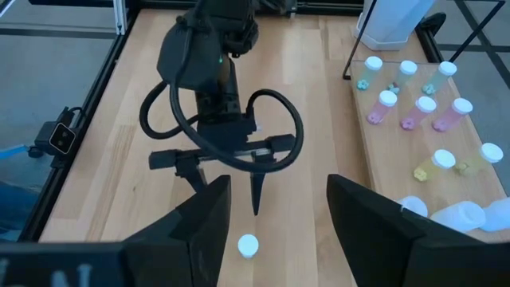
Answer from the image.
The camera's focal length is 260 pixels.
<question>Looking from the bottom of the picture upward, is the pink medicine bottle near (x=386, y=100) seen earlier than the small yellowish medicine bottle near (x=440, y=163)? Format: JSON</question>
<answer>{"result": "no"}</answer>
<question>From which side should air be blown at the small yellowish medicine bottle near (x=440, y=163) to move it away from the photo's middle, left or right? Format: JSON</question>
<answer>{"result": "left"}</answer>
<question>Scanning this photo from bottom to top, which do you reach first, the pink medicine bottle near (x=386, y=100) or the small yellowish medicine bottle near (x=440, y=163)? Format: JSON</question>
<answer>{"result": "the small yellowish medicine bottle"}</answer>
